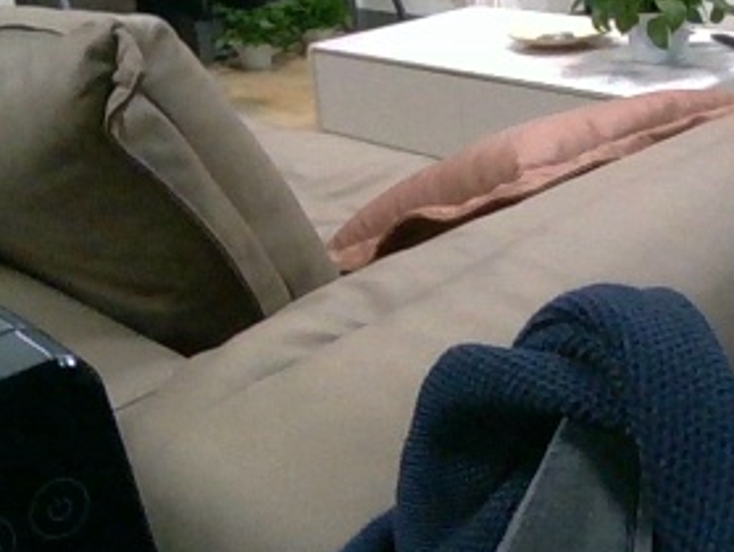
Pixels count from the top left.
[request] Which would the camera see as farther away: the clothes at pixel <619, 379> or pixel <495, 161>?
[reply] Pixel <495, 161>
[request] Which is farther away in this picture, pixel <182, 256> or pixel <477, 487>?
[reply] Pixel <182, 256>
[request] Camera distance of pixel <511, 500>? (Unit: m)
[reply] Approximately 0.088m
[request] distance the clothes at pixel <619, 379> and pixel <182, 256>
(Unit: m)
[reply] Approximately 0.726m
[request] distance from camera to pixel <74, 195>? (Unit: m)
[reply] Approximately 0.769m
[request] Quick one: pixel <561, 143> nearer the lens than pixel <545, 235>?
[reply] No
